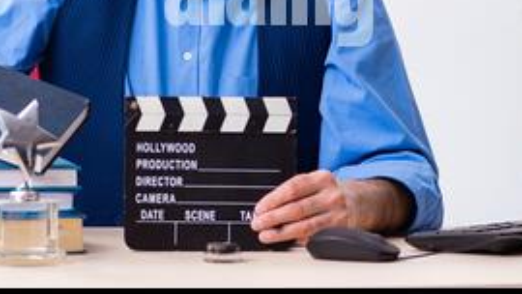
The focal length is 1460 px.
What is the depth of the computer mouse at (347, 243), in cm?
179.4
